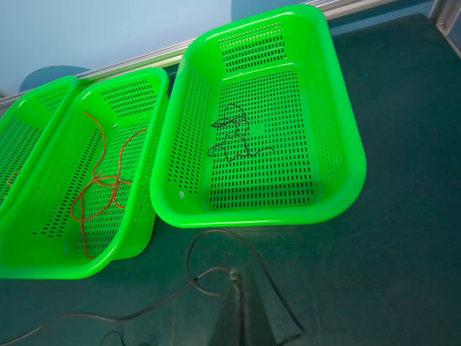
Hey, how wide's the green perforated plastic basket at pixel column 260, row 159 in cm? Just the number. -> 27.5
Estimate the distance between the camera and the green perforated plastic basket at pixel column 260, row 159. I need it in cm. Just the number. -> 36.2
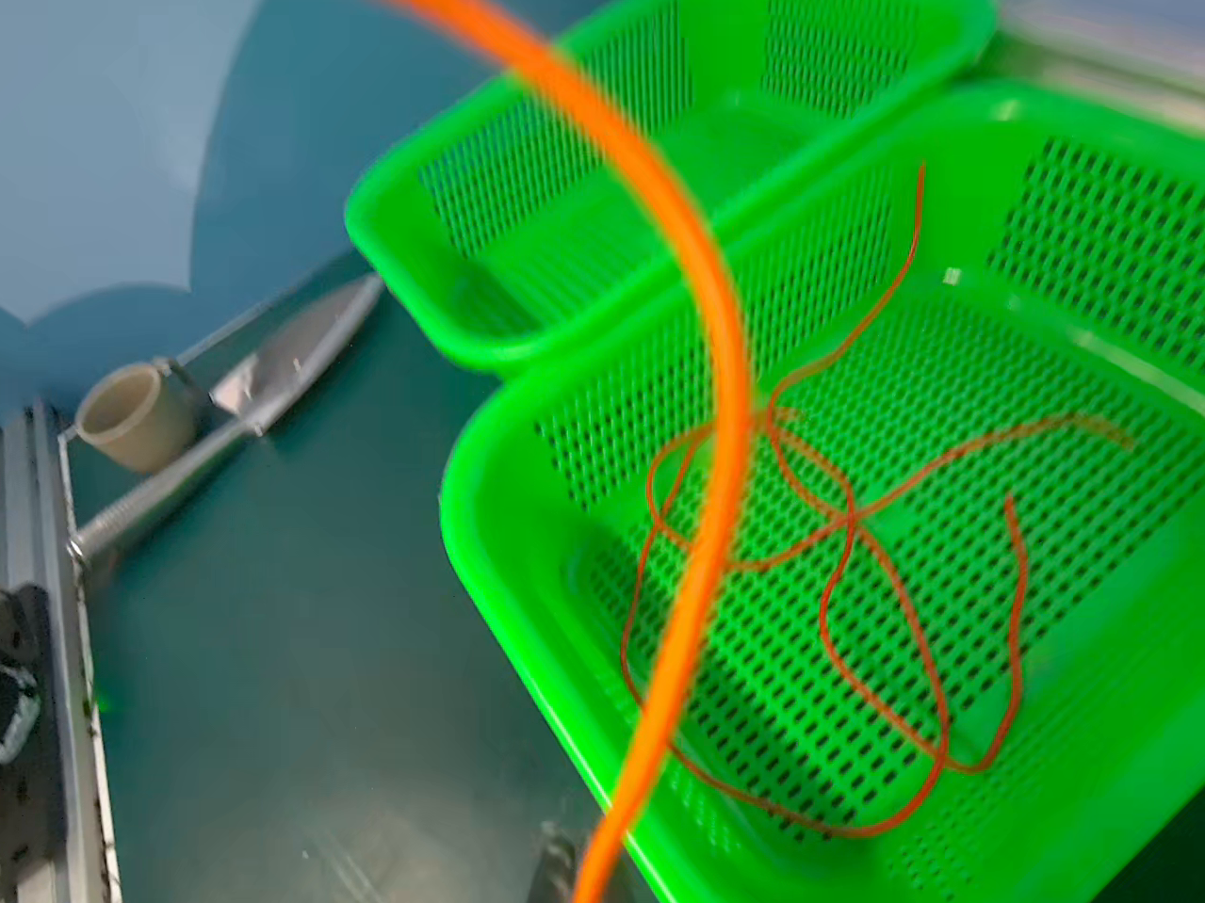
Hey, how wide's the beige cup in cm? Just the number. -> 8.6
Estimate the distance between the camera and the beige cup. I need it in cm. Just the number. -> 46.4
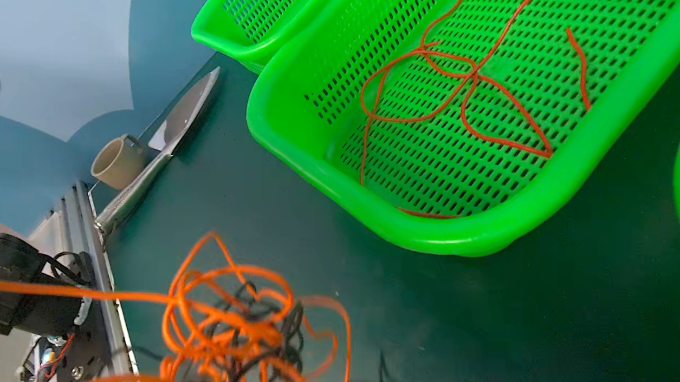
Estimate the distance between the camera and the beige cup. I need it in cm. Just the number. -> 54.6
